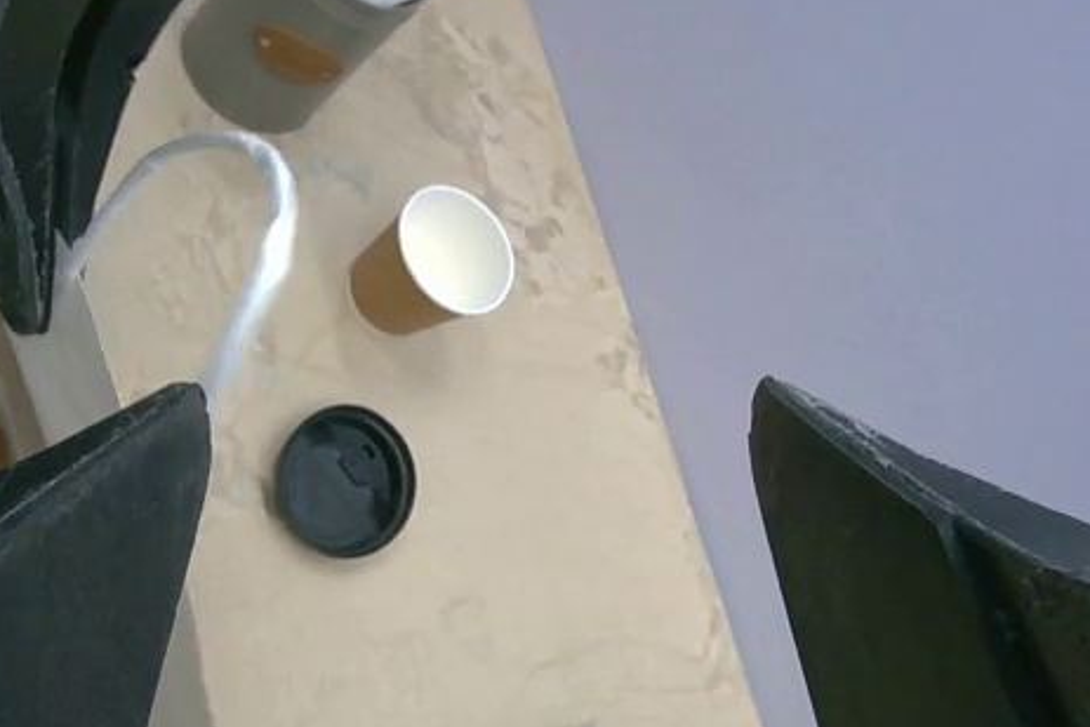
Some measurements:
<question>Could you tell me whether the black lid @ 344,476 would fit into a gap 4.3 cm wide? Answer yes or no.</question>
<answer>no</answer>
